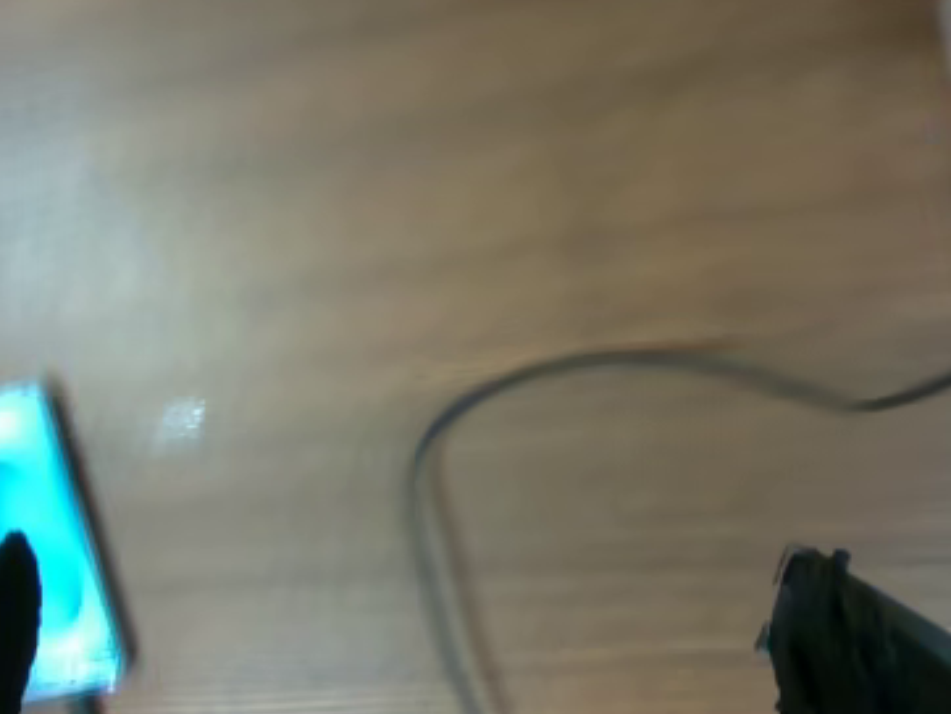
The phone at pixel (x=9, y=465) lies roughly 38 cm from the fingertips.
